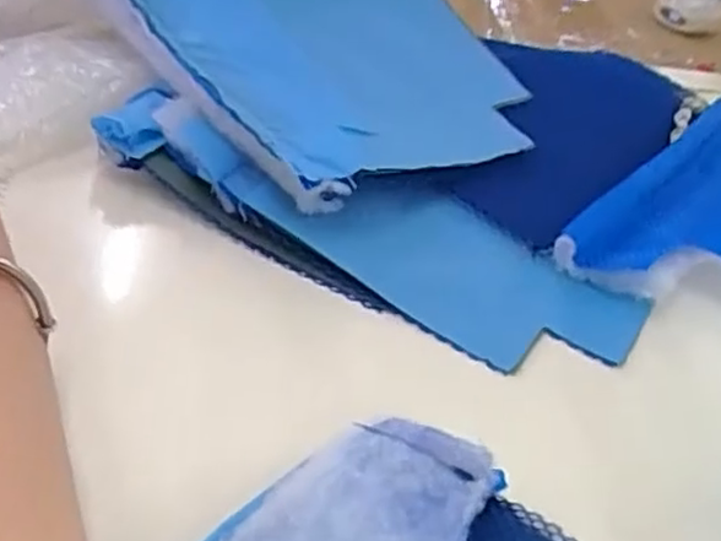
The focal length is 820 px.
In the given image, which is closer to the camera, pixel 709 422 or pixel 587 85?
pixel 709 422

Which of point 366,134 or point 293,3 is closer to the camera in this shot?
point 366,134

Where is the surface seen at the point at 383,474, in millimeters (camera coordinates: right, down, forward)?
(6, 62, 254)

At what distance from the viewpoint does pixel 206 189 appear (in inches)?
14.56

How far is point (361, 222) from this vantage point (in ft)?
1.25

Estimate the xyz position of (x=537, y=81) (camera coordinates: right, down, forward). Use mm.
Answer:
(107, -115, 511)

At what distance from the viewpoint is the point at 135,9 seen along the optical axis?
413 mm

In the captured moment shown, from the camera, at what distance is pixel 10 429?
21.4 centimetres

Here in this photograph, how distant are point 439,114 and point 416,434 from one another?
215 mm

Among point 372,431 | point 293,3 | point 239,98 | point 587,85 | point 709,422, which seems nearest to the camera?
point 372,431

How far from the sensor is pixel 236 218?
367mm

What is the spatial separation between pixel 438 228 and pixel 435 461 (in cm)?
15.9

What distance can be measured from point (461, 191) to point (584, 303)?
0.08 m

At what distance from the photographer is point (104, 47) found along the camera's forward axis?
415 mm

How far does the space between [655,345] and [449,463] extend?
0.14 m

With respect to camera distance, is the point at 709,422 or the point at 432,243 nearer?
the point at 709,422

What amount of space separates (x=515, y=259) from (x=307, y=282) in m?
0.10

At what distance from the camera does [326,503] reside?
0.794ft

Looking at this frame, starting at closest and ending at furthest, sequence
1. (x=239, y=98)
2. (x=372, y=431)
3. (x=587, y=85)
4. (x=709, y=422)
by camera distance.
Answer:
1. (x=372, y=431)
2. (x=709, y=422)
3. (x=239, y=98)
4. (x=587, y=85)

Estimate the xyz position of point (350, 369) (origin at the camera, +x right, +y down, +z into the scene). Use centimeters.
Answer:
(-0.5, 4.3, 35.6)

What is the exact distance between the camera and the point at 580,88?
0.52 metres

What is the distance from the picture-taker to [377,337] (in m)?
0.35

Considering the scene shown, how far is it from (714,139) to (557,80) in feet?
0.33
